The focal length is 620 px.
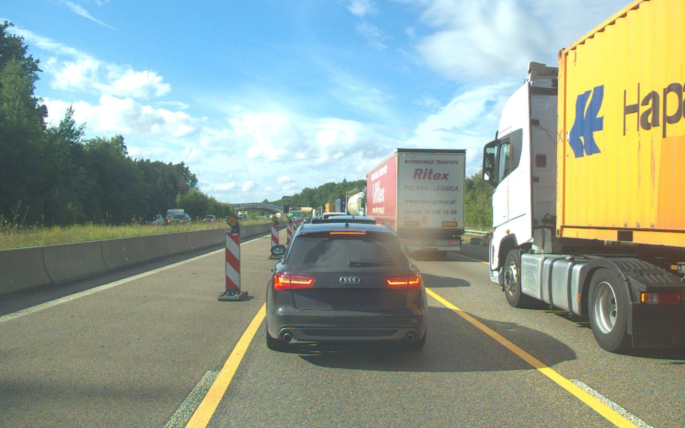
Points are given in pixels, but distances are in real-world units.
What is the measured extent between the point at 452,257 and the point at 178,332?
704 inches

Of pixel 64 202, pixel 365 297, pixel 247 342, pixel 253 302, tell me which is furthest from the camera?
pixel 64 202

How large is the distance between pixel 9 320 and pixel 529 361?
719cm

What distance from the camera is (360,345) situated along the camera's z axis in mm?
6865

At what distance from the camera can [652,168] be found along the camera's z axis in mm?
6550

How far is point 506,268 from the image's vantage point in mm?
11702

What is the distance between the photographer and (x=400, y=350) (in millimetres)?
6636

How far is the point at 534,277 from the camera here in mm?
9984

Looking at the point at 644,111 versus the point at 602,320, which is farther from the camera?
the point at 602,320

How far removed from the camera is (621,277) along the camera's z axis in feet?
23.4

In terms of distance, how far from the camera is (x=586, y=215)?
8.19m

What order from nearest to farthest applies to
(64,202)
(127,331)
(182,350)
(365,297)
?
(365,297) < (182,350) < (127,331) < (64,202)

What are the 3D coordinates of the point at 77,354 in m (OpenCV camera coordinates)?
(-2.93, 1.48, 6.86)

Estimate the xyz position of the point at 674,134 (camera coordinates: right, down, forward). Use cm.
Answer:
(331, -75, 620)

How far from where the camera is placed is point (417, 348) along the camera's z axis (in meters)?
7.02

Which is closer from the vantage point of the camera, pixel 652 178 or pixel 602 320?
pixel 652 178

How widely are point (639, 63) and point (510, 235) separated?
485 cm

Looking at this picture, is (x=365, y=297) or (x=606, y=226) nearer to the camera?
(x=365, y=297)

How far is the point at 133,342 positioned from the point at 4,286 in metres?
5.39

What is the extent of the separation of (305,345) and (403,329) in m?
1.02

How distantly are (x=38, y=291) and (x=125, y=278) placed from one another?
2535mm

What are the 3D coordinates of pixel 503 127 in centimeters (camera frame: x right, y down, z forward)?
(307, -157, 1181)

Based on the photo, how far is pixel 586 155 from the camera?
8198 mm
